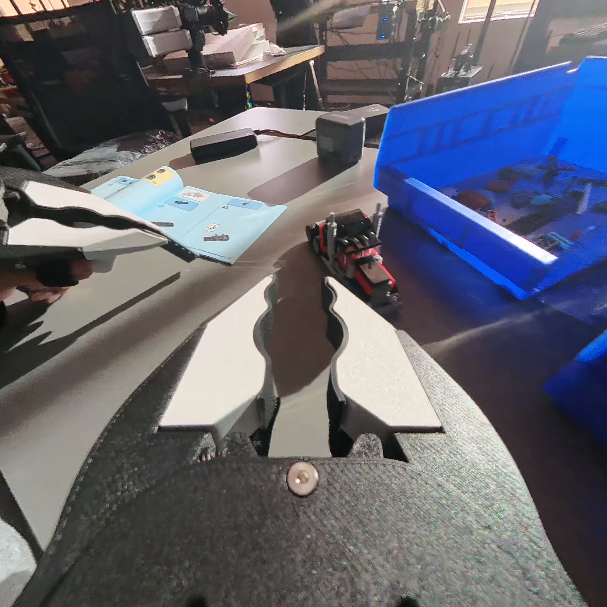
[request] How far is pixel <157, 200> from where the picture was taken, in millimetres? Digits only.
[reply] 383
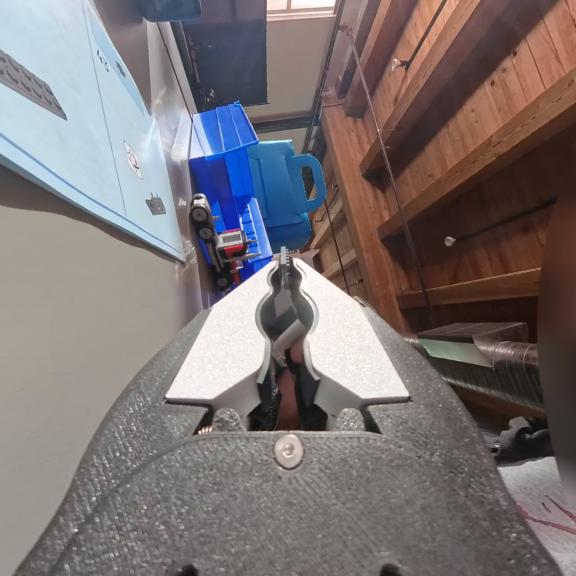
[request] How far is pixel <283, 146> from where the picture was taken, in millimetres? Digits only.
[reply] 755
